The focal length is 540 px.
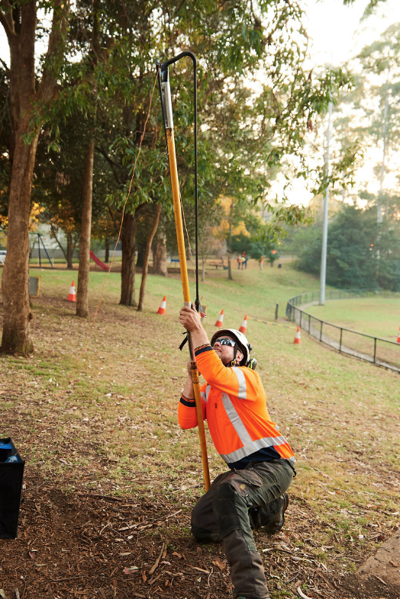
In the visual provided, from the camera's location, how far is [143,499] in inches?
178

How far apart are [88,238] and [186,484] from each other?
9326mm

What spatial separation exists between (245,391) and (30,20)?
25.6 ft

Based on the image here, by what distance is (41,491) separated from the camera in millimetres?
4464

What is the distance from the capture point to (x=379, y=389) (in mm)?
11961

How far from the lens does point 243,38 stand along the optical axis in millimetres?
7261

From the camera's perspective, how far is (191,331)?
359 centimetres

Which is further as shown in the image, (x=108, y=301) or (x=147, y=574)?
(x=108, y=301)

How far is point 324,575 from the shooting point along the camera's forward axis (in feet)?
11.7

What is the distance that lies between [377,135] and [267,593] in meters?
49.9

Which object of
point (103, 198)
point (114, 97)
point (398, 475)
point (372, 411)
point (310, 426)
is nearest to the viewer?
point (398, 475)

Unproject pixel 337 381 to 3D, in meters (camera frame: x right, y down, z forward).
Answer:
(3.18, 1.89, 12.19)

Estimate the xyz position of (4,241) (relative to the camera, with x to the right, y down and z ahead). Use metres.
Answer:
(-13.88, -4.04, 38.84)

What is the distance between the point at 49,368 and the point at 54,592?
5652 millimetres

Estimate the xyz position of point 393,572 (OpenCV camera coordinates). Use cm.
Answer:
(136, 193, 364)

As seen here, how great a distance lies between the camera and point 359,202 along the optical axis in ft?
174

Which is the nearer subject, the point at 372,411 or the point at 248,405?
the point at 248,405

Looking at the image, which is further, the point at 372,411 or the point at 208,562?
the point at 372,411

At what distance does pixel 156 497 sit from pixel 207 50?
6862 mm

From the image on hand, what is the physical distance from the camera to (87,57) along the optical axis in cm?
920

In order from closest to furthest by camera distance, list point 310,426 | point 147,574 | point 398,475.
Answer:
point 147,574 → point 398,475 → point 310,426

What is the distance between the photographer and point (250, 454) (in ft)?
11.9

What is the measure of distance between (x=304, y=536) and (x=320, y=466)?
7.09 ft
